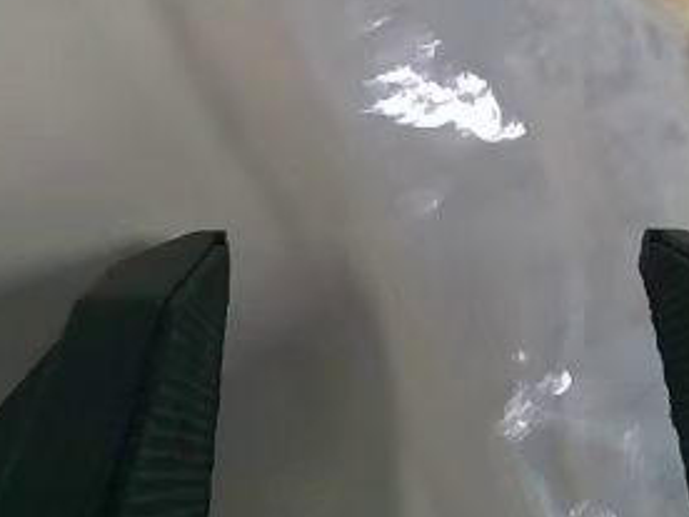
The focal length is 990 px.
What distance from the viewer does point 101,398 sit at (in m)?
0.076

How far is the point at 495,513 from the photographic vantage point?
0.115m

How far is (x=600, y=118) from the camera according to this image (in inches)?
5.49

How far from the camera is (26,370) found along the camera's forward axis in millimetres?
88

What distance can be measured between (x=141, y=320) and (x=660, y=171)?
0.091m

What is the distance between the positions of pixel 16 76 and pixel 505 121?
61mm

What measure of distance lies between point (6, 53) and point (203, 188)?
0.084 ft

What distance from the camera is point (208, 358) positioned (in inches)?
3.88

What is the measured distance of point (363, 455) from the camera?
109mm

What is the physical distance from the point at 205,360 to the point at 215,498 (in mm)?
13

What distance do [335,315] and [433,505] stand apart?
2.4 centimetres

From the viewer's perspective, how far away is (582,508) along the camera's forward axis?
12.1cm

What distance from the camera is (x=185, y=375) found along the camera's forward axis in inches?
3.46

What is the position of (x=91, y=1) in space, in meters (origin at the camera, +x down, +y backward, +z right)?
(-0.030, -0.113, -0.030)

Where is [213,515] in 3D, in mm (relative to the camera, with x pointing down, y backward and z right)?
(24, -94, -12)

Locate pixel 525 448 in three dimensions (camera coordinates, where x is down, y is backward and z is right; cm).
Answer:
(2.3, -12.0, 2.2)

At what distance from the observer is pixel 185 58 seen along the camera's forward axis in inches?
4.68
